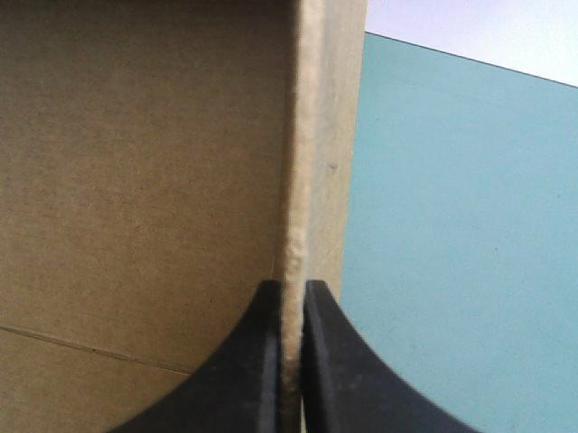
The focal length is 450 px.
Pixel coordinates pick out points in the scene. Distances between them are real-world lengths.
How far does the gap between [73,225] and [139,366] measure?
7.0cm

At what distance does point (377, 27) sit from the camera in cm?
52.8

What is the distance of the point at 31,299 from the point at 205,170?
0.10m

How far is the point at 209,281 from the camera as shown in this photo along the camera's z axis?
0.640ft

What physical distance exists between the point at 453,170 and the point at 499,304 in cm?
13.3

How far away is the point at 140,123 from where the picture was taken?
191 millimetres

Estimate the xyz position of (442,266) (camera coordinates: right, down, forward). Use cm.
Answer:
(14.1, 6.5, 40.9)

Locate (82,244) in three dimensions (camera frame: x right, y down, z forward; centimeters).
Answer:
(-9.2, 2.2, 20.2)

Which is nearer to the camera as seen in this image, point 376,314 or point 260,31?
point 260,31

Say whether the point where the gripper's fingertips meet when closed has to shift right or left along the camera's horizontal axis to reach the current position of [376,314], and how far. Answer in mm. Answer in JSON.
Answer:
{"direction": "right", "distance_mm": 76}

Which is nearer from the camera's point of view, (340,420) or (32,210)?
(340,420)

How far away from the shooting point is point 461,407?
36.2 cm

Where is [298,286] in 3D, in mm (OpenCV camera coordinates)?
(2, 20, 100)

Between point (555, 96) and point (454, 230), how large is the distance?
19.8cm

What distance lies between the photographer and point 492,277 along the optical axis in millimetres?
404

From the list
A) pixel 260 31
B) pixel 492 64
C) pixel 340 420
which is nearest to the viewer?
pixel 340 420

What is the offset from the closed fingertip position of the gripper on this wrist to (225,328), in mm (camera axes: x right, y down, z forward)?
(-29, 27, 75)

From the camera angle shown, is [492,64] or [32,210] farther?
[492,64]

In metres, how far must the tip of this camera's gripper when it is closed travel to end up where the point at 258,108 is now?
0.09

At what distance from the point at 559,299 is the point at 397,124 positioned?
0.22 m

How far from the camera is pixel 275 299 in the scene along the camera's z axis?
0.344ft

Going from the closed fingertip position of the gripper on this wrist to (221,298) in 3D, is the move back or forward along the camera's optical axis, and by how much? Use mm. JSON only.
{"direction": "forward", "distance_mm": 73}

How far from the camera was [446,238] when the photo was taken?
0.42 meters

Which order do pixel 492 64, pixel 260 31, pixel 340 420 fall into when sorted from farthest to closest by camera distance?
pixel 492 64 → pixel 260 31 → pixel 340 420

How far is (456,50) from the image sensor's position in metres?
0.51

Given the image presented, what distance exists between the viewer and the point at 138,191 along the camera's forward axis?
0.20 metres

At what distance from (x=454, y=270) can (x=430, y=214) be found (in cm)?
5.7
